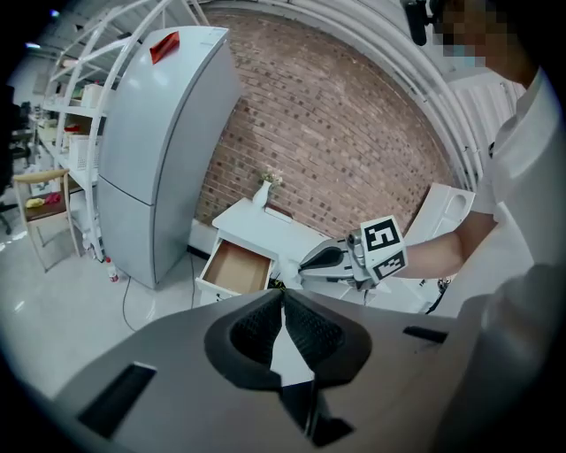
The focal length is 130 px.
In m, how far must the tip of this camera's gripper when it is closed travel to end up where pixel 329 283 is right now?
1.134

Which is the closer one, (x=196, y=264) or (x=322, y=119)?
(x=322, y=119)

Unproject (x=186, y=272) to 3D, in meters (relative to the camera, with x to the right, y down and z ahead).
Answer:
(-0.981, 0.465, 1.111)

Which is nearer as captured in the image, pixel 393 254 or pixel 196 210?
pixel 393 254

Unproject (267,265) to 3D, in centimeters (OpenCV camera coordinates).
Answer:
(-11.0, 25.6, 81.6)

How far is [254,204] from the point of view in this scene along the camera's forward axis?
113.8 cm

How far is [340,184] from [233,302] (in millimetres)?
1382

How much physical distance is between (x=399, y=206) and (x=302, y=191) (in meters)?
1.283

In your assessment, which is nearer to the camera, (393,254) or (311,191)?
(393,254)

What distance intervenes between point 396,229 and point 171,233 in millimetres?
1240

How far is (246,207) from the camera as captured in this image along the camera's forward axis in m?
1.005

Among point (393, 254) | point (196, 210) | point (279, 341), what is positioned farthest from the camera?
point (196, 210)

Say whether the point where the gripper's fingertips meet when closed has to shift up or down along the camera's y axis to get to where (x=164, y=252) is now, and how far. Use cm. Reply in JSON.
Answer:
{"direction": "down", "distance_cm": 15.6}

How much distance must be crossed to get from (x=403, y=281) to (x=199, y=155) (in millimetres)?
2441

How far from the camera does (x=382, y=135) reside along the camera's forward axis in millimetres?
1067

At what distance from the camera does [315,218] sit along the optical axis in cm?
136.4

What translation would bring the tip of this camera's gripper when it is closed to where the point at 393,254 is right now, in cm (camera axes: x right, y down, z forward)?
(14.5, -1.2, 4.6)

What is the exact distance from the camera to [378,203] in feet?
4.401

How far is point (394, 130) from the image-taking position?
103.9cm

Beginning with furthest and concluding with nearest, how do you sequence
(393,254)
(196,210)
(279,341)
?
(196,210)
(279,341)
(393,254)

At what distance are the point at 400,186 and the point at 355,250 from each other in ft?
5.640

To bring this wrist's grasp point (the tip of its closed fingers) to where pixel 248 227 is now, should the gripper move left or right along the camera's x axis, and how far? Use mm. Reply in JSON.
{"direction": "left", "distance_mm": 214}

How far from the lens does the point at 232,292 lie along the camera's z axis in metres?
0.543

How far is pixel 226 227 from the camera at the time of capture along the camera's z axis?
2.046ft

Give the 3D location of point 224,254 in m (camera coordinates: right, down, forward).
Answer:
(-0.381, 0.183, 0.786)

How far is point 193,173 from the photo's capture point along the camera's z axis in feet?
2.741

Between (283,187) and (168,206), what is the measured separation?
93.1 cm
